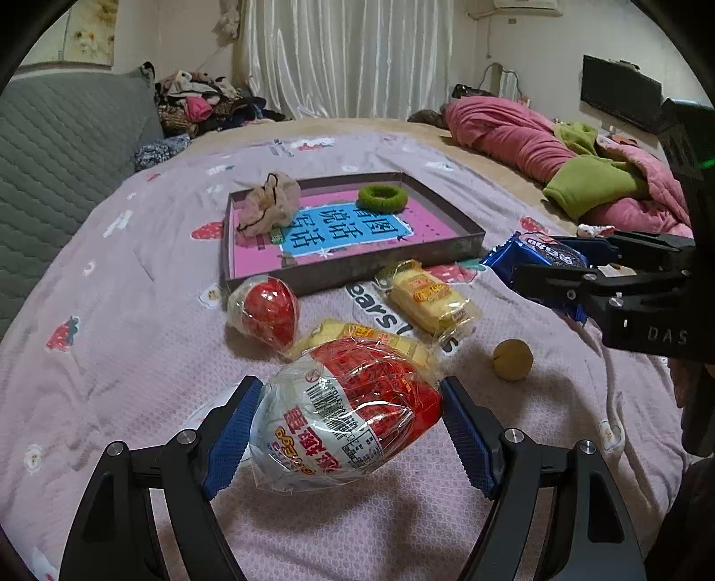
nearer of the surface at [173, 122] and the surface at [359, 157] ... the surface at [359, 157]
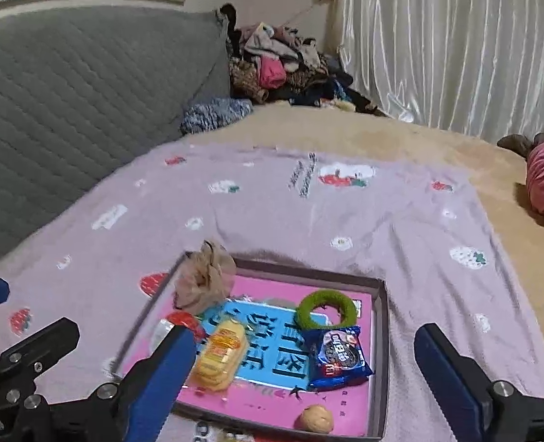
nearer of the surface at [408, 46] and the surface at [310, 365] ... the surface at [310, 365]
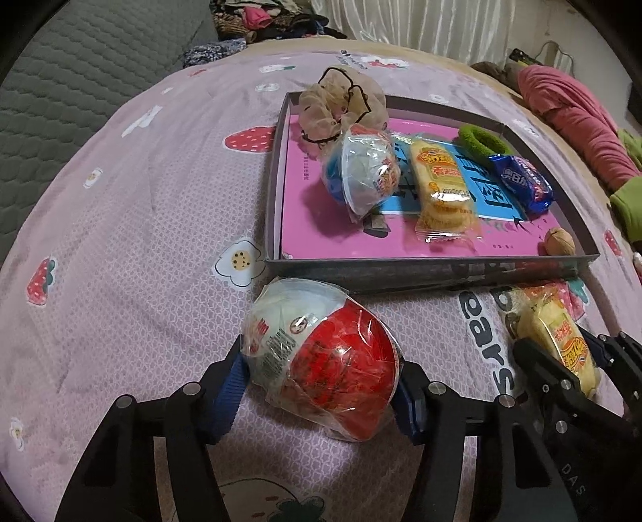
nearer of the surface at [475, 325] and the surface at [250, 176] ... the surface at [475, 325]
